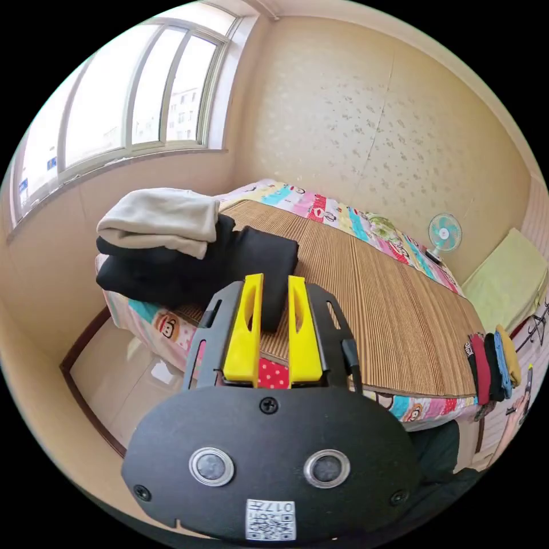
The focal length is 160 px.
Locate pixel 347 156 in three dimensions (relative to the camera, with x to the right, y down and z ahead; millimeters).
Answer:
(707, -1241, 1250)

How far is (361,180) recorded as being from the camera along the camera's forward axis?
1.338 meters

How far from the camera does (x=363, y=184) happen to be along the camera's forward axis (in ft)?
4.448

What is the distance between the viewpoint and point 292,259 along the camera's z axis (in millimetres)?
512

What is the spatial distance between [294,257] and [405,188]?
5.552ft

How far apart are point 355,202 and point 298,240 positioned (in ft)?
4.011

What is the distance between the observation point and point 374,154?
113.6 centimetres

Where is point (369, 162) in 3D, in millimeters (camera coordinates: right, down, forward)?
(925, -1183, 1205)

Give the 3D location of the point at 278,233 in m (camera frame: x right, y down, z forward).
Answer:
(0.002, -0.223, 0.749)

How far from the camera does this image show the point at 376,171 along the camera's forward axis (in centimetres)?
123.4

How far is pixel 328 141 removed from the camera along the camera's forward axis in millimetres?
1216

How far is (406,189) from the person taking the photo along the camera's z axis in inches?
47.16

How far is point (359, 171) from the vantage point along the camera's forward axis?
1292 mm

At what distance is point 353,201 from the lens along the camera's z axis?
58.64 inches
